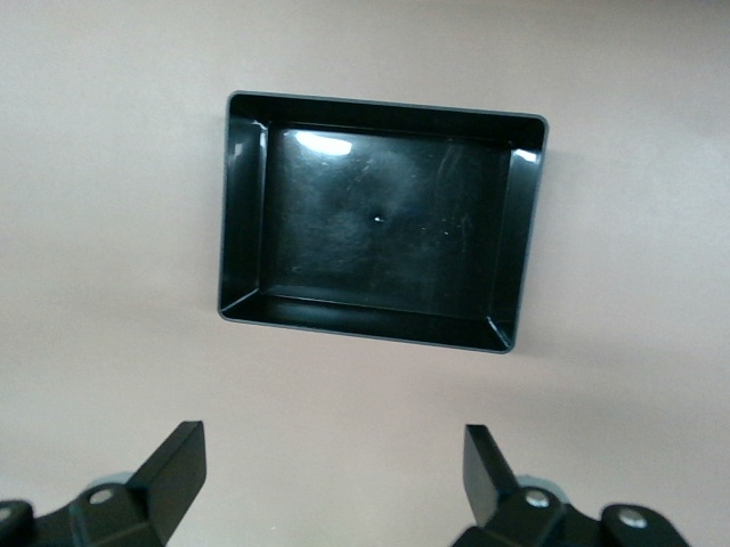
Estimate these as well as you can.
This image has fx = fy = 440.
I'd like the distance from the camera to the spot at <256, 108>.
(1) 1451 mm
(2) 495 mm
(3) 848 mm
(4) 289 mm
(2)
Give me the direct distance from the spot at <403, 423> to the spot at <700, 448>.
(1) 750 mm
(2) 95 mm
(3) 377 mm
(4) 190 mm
(3)
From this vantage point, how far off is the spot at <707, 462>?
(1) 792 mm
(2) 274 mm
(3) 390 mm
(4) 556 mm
(4)
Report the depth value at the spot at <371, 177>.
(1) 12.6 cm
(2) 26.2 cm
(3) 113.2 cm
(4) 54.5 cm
(4)
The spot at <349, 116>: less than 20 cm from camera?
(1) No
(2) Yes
(1)
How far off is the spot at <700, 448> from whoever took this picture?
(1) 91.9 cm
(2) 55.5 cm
(2)
